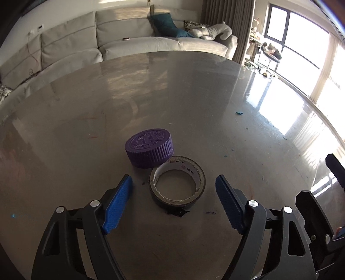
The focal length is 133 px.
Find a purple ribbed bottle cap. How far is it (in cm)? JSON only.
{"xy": [149, 147], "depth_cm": 10.9}
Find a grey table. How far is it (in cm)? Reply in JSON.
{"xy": [86, 129], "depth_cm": 16.2}
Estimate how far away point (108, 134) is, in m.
0.16
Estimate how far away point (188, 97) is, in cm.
22.5
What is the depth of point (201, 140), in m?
0.16
